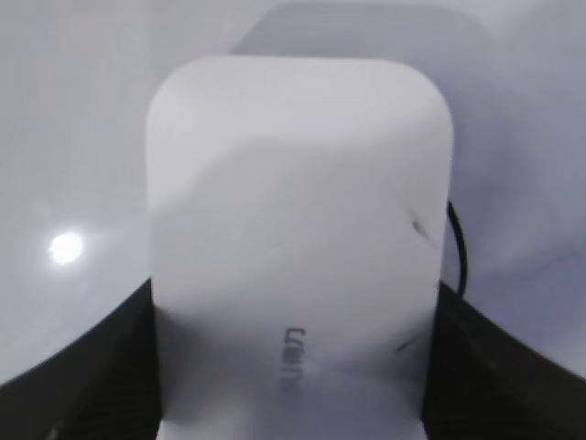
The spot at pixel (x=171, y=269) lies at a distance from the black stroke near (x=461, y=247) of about 3 inches.
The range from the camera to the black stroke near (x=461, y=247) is 5 inches.
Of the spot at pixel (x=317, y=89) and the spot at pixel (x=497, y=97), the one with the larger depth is the spot at pixel (x=497, y=97).
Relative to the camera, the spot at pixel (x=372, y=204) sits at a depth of 4 inches.
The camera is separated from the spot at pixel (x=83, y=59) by 5 inches.
